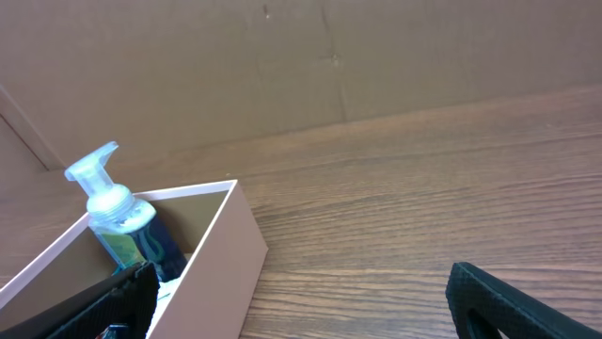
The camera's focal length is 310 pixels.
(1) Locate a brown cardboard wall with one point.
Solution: x=328, y=56
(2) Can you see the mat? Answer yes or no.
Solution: No
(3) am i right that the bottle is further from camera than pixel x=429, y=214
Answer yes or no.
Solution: No
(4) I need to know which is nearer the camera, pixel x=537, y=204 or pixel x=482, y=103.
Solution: Pixel x=537, y=204
